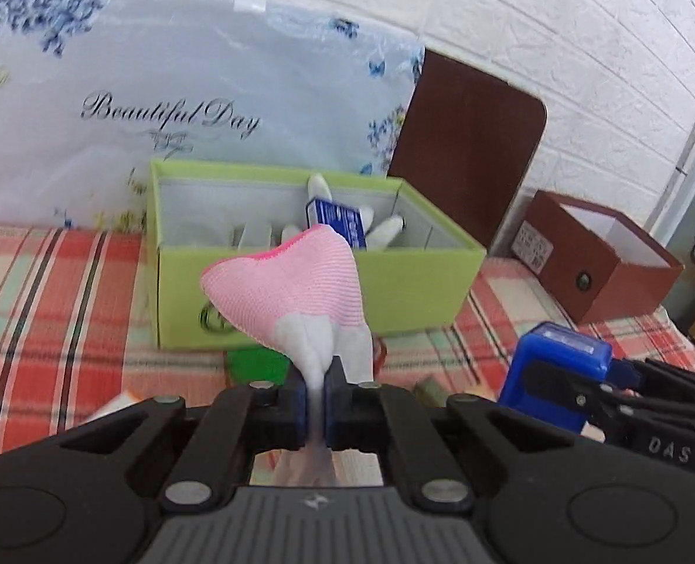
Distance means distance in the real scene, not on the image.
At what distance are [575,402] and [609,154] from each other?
60.7 centimetres

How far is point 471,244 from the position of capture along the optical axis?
395 mm

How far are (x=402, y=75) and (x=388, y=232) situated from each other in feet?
0.547

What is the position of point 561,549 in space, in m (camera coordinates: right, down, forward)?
(0.029, 0.036, 0.045)

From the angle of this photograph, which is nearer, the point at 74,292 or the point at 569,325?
the point at 74,292

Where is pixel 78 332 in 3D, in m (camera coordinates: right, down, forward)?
(-0.209, 0.042, 0.293)

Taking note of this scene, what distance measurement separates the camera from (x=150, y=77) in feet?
1.083

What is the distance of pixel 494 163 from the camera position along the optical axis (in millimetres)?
524

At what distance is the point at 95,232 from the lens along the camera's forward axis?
39.7 centimetres

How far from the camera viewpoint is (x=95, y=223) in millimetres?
403

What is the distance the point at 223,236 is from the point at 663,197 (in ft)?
2.946

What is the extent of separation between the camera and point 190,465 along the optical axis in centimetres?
6.6

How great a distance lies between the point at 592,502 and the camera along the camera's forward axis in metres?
0.053

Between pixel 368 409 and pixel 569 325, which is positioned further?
pixel 569 325

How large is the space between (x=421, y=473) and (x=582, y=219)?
2.469 ft

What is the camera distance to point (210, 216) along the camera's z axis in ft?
1.343

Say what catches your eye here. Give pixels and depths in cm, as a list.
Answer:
- pink-and-white glove (290, 294): 15.8 cm
- brown box (598, 268): 50.2 cm
- green box (416, 286): 36.5 cm

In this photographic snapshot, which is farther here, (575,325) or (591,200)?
(591,200)
